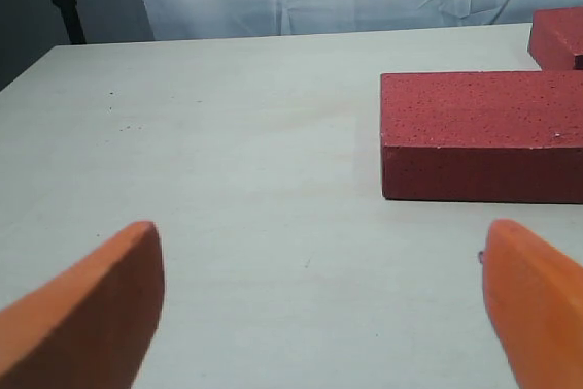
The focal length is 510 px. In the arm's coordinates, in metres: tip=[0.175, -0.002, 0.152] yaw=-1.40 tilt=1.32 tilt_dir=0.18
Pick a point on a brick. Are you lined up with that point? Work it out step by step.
Brick: at (509, 137)
Spot straight below the gripper: below the image
Offset right in the image ≈ 0.137 m
Offset up in the image ≈ 0.225 m
Image right, in the arm's axes = (cos(yaw), sin(yaw)) = (cos(-1.40), sin(-1.40)) = (0.170, -0.985)
Image up, in the arm's axes = (-sin(yaw), cos(yaw)) = (0.985, 0.170)
Move = offset right · image right + offset up · image up = 0.137 · (0.170, -0.985) + 0.225 · (0.985, 0.170) = (0.245, -0.097) m
New position = tip + move = (0.175, -0.002) + (0.245, -0.097) = (0.420, -0.099) m
Distance to move = √(0.245² + (-0.097)²) = 0.264 m
Lined up (within 0.02 m)? 0.264 ≥ 0.02, so no
